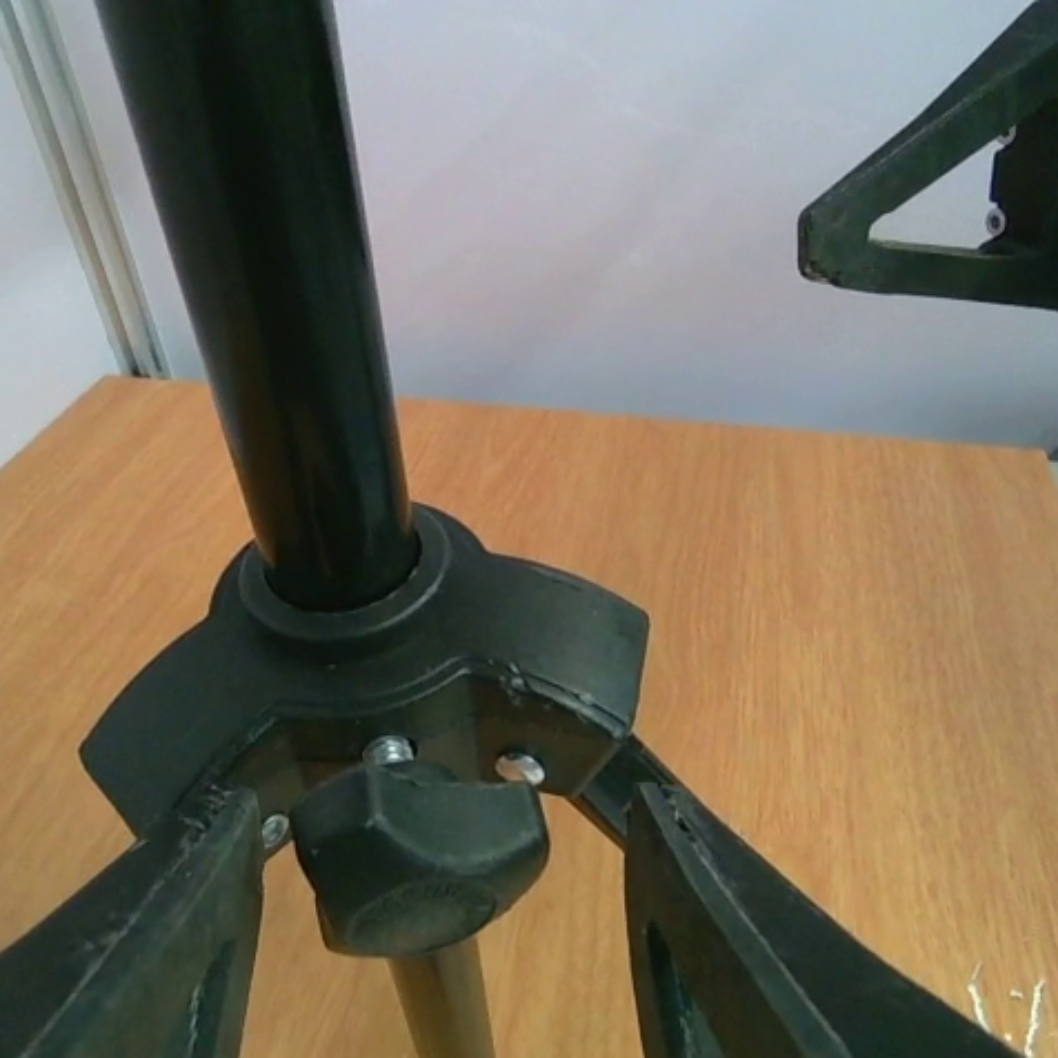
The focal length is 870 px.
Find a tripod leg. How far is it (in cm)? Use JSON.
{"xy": [436, 983], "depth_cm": 17.2}
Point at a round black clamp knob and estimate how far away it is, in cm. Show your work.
Pixel: (416, 856)
Opposite edges: (310, 879), (543, 821)
Size in pixels = √((543 − 310)² + (879 − 821)²) = 240 px
Physical size ≈ 2.5 cm
Depth = focal length × physical size ÷ size in pixels = 870 × 2.5 ÷ 240 = 9.1 cm
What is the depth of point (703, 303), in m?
0.60
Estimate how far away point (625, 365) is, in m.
0.65
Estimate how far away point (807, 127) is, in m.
0.52
